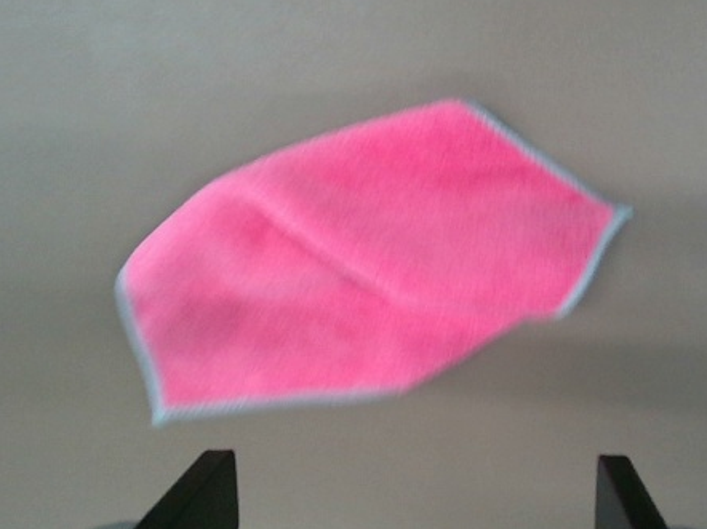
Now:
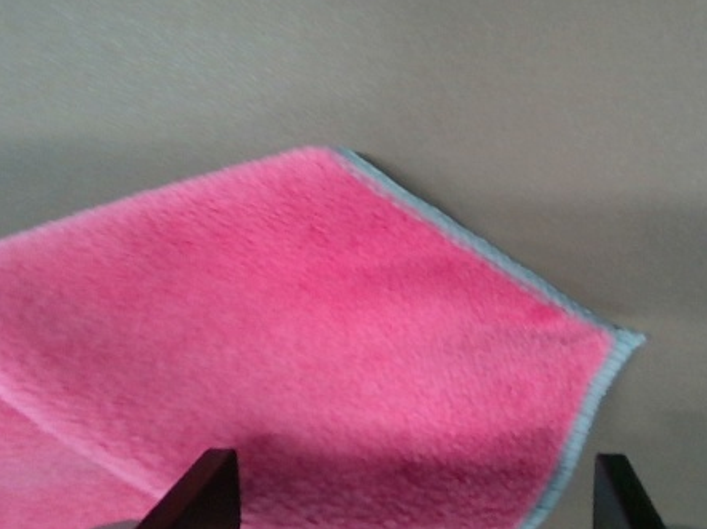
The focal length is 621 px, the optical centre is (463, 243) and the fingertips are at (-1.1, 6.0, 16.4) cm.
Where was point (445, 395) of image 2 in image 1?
[523, 237]
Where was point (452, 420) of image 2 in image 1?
[528, 250]
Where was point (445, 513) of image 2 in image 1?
[525, 297]
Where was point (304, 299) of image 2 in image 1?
[444, 185]
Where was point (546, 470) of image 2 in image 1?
[578, 276]
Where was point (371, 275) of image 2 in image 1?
[480, 172]
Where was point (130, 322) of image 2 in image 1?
[353, 195]
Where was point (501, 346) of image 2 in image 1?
[552, 211]
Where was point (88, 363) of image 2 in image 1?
[334, 217]
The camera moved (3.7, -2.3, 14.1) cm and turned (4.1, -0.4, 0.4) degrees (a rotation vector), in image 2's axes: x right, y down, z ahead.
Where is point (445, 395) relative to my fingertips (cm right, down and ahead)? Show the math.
In image 1: (523, 237)
Lens distortion: small
Corrected for the turn = (523, 237) rotated by (-4.1, 0.4, -0.4) degrees = (528, 281)
Shift in y = 281 - 395 = -114 px
Pixels from centre = 281 - 243 = 38 px
Depth = (focal length · move down - pixels from centre · move ahead) / shift = (621 · (-2.3) - 38 · 14.1) / (-114) = (-1428.3 - 535.8) / (-114) = -1964.1 / (-114) = 17.2 cm
Right of the camera = (x - centre x) · depth / focal length = (445 - 463) · 17.2 / 621 = -0.5 cm
Down from the camera = (y - centre y) · depth / focal length = (395 - 243) · 17.2 / 621 = 4.2 cm
From the fingertips = (right, down, depth) - fingertips = (-0.5, 4.2, 17.2) - (-1.1, 6.0, 16.4) = (0.6, -1.8, 0.8) cm
Would closing now pinch that exact spot? maybe
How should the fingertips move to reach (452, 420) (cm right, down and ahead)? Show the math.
In image 1: (528, 250)
Lens distortion: small
Corrected for the turn = (528, 250) rotated by (-4.1, 0.4, -0.4) degrees = (533, 294)
Shift in y = 294 - 420 = -126 px
Pixels from centre = 294 - 243 = 51 px
Depth = (focal length · move down - pixels from centre · move ahead) / shift = (621 · (-2.3) - 51 · 14.1) / (-126) = (-1428.3 - 719.1) / (-126) = -2147.4 / (-126) = 17.0 cm
Right of the camera = (x - centre x) · depth / focal length = (452 - 463) · 17.0 / 621 = -0.3 cm
Down from the camera = (y - centre y) · depth / focal length = (420 - 243) · 17.0 / 621 = 4.8 cm
From the fingertips = (right, down, depth) - fingertips = (-0.3, 4.8, 17.0) - (-1.1, 6.0, 16.4) = (0.8, -1.2, 0.6) cm
Would closing now pinch that exact spot? maybe
